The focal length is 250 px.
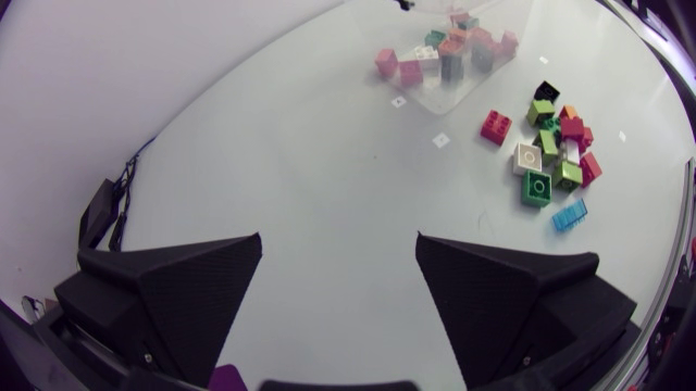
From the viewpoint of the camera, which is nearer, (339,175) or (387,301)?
(387,301)

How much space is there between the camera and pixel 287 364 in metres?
0.21

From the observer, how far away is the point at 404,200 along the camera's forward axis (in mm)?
263

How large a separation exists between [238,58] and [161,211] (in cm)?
39.2

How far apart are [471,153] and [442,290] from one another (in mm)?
229

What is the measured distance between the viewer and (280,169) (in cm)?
33.4

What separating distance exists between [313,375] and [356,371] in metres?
0.05

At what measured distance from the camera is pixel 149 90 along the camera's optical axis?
43.6cm

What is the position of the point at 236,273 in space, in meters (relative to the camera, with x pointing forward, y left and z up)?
(0.080, 0.037, -0.035)

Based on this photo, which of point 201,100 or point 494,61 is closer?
point 494,61

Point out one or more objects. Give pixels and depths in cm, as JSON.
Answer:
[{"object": "container", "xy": [442, 92], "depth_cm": 24.9}]

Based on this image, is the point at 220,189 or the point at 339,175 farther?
the point at 220,189

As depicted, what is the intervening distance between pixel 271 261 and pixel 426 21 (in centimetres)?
30.6

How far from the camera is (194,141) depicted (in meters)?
0.44

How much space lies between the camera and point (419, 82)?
275 mm

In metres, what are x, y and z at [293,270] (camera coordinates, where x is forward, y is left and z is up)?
(0.265, 0.051, -0.107)

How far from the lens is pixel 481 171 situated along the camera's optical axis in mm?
248

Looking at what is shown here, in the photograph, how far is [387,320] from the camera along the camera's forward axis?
212mm
